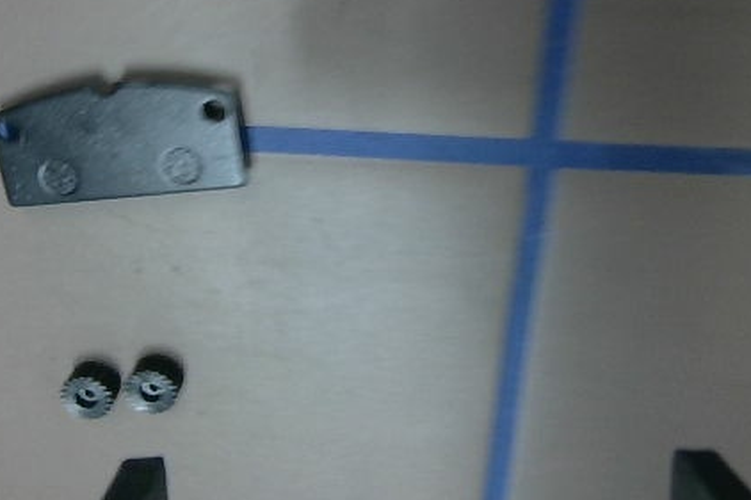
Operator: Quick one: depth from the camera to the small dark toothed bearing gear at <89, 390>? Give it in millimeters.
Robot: 336 millimeters, roughly.
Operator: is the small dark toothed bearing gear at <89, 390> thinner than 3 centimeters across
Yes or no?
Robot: yes
